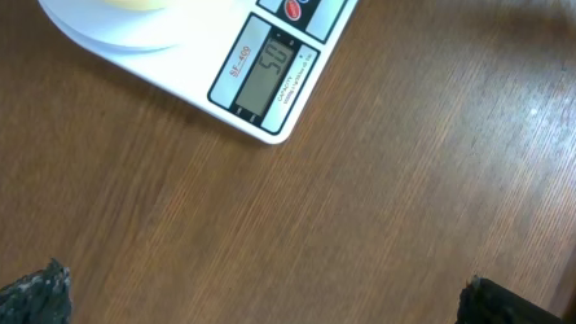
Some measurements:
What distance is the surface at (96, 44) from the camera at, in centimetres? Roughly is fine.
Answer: 27
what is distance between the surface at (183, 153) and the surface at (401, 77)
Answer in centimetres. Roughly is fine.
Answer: 17
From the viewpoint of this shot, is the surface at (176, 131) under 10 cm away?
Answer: No.
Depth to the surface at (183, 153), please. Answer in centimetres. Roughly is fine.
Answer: 30
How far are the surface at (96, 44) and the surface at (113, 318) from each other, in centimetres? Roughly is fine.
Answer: 19
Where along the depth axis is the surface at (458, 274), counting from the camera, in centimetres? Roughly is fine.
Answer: 32
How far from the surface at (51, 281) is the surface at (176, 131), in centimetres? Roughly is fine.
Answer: 22
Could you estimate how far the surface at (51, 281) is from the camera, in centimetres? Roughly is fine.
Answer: 9
